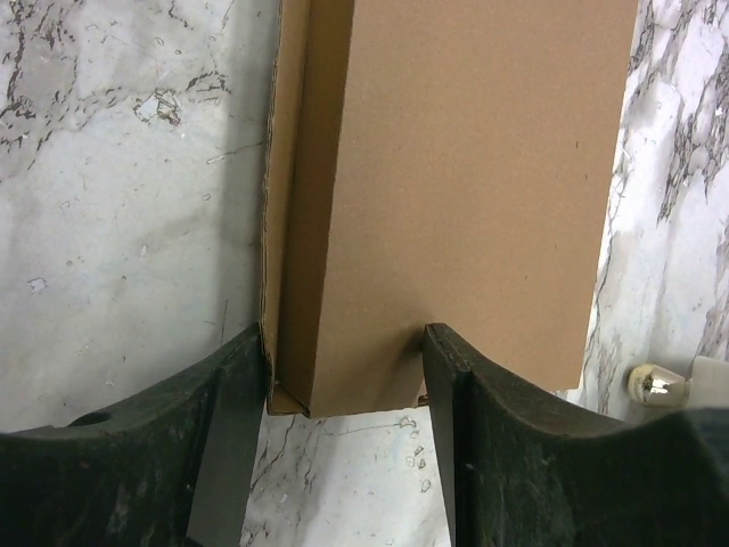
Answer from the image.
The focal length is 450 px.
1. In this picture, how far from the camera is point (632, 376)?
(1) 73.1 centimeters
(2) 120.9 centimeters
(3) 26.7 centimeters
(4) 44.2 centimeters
3
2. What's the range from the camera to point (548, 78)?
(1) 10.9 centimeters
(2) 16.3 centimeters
2
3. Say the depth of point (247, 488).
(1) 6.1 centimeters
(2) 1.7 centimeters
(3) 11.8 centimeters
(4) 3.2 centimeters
3
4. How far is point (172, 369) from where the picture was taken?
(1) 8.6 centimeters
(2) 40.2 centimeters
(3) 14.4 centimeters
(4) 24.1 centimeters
3
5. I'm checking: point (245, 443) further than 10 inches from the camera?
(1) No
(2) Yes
1
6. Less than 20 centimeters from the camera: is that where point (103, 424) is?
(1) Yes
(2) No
1
